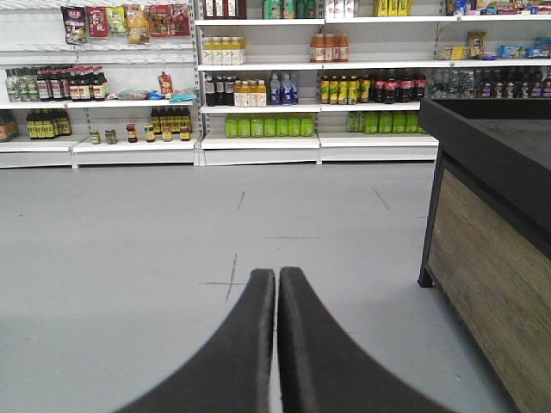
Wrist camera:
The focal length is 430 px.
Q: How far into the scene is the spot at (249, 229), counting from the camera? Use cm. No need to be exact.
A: ~223 centimeters
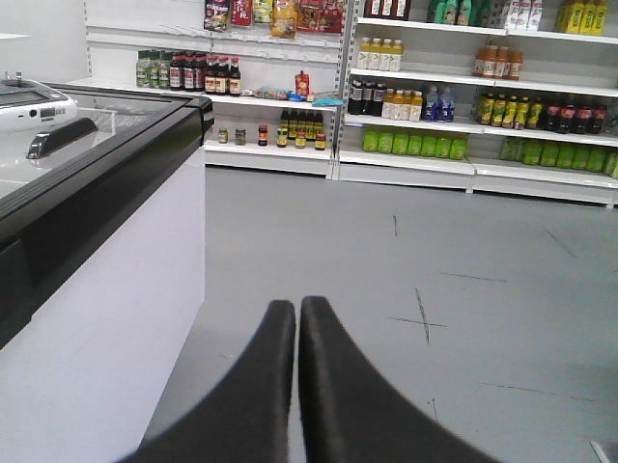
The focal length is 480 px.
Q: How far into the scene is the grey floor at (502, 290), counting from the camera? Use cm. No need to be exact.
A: ~201 centimeters
